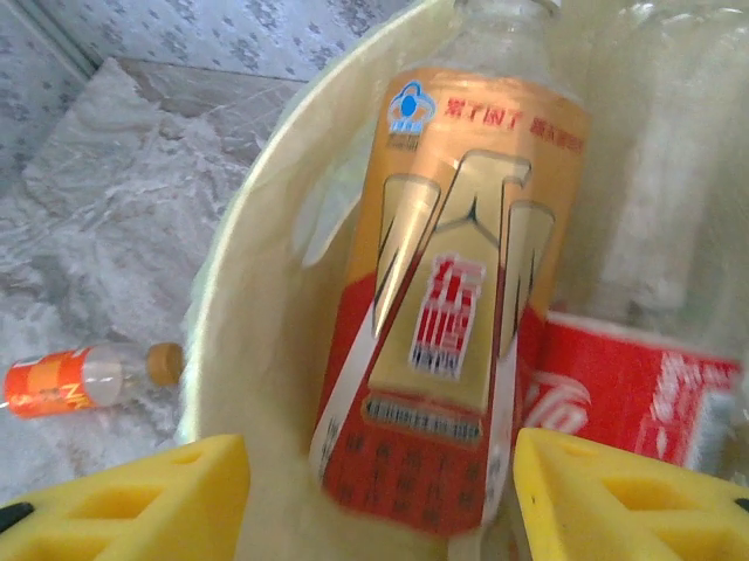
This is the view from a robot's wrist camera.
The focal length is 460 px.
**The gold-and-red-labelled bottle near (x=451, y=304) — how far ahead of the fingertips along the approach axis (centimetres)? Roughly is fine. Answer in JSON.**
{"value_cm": 4}

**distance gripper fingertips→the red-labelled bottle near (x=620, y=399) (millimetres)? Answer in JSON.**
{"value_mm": 75}

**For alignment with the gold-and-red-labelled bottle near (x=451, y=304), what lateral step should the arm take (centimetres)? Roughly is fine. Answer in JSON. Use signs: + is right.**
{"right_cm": 2}

